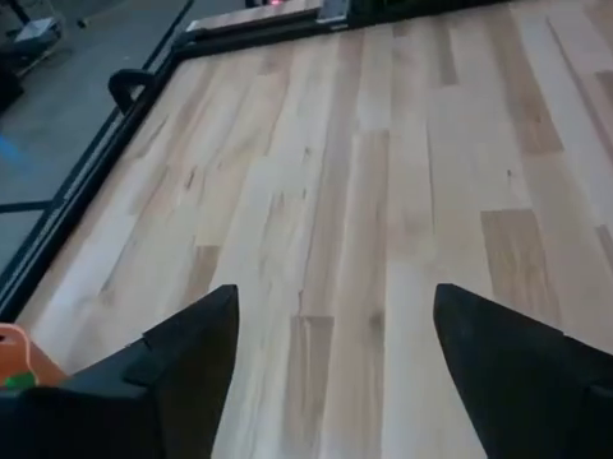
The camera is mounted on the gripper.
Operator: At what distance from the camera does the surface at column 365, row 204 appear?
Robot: Approximately 443 millimetres.
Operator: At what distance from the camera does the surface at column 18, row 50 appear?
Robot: Approximately 3609 millimetres.
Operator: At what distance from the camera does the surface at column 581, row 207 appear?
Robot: Approximately 378 millimetres.
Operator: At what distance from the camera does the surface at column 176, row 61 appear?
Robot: Approximately 802 millimetres.
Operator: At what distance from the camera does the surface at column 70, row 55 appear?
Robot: Approximately 3603 millimetres.
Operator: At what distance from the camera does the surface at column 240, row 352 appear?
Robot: Approximately 361 millimetres.
